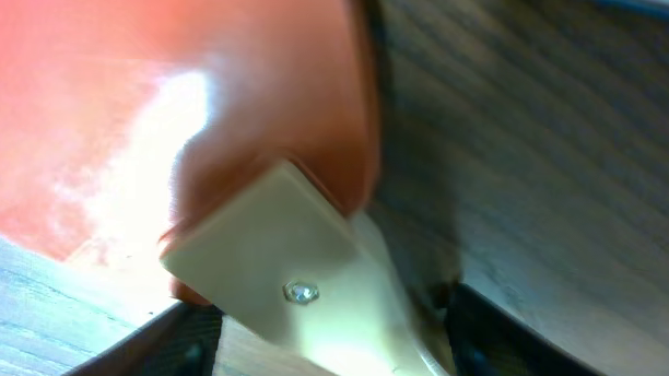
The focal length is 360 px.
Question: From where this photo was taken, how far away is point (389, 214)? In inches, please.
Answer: 3.3 in

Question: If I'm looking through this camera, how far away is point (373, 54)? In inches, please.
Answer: 2.6 in

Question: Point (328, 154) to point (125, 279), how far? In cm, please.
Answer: 6.9 cm

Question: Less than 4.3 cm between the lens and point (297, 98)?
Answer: No

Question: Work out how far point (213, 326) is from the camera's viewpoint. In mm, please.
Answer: 89 mm

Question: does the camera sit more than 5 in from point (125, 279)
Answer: No

